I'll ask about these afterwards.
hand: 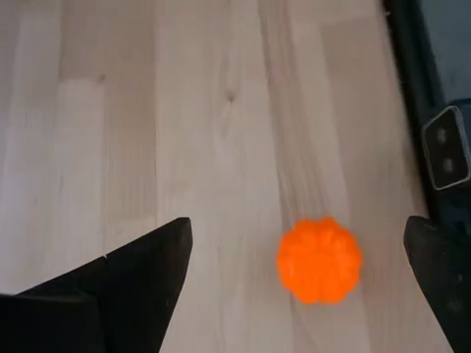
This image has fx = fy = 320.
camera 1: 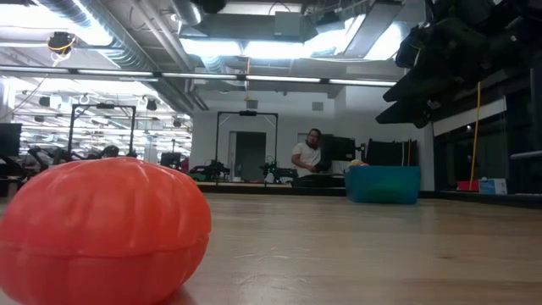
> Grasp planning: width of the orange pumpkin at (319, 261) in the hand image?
Around 5.0 centimeters.
